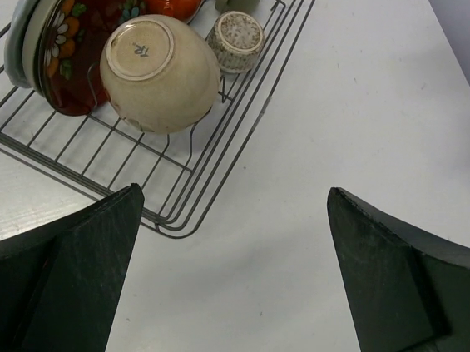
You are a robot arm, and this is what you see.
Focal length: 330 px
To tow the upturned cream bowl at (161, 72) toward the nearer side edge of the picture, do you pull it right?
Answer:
no
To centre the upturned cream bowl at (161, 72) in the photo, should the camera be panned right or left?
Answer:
left
